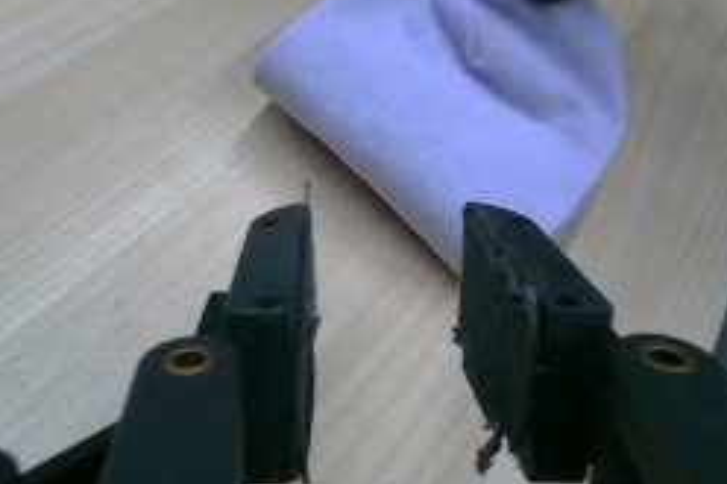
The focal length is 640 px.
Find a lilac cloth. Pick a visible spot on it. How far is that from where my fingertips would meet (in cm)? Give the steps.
Where the fingertips would meet: pixel (394, 247), depth: about 11.2 cm
Lilac cloth: pixel (452, 80), depth: about 17.1 cm
Forward = object depth - fingertip depth = 17.1 - 11.2 = 5.9 cm
Right of the fingertips: about 2.1 cm
Down from the fingertips: about -4.1 cm
Distance = sqrt(forward^2 + right^2 + down^2) = sqrt(5.9^2 + 2.1^2 + (-4.1)^2) = 7.5 cm
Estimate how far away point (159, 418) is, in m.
0.060
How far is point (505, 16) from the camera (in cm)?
17.5
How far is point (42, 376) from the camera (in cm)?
12.9
